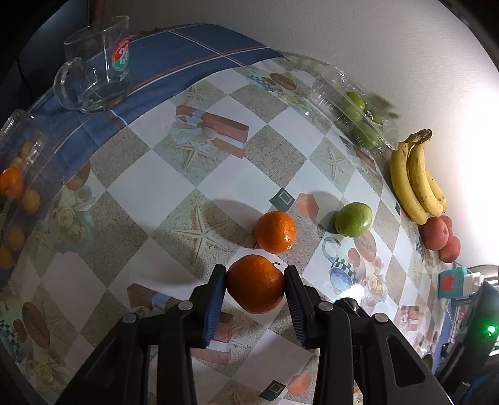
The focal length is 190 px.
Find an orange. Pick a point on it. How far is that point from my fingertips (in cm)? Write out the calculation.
Where the fingertips would meet: pixel (252, 269), depth ≈ 13.1 cm
Orange: pixel (255, 283), depth ≈ 10.5 cm
Ahead = object depth - fingertip depth = 10.5 - 13.1 = -2.6 cm
Right of the fingertips ≈ 0.2 cm
Down from the fingertips ≈ 0.2 cm
Total distance = sqrt(ahead^2 + right^2 + down^2) = sqrt((-2.6)^2 + 0.2^2 + 0.2^2) = 2.6 cm
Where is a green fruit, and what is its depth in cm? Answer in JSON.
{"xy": [354, 218], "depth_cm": 18.8}
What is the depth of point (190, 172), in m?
0.176
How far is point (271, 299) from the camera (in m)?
0.107
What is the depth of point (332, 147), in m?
0.252
